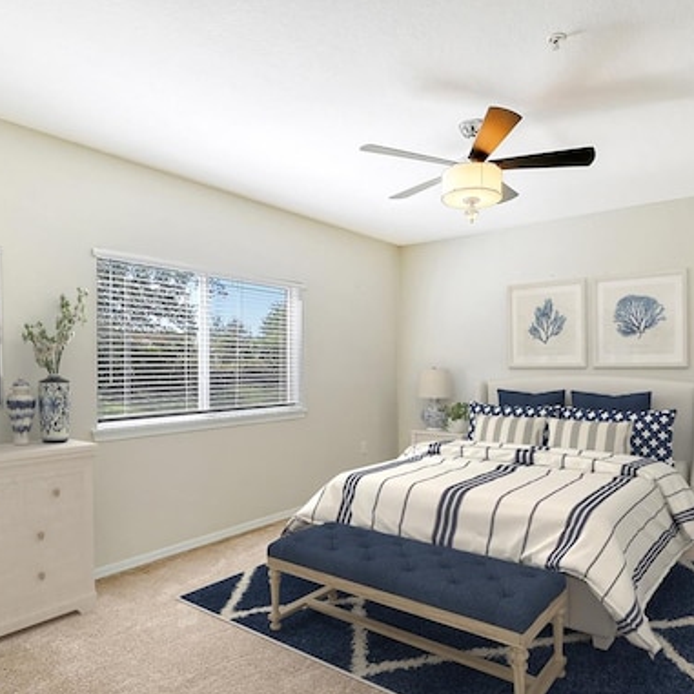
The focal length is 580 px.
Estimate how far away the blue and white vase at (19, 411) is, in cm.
299.0
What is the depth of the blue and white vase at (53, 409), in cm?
307.8
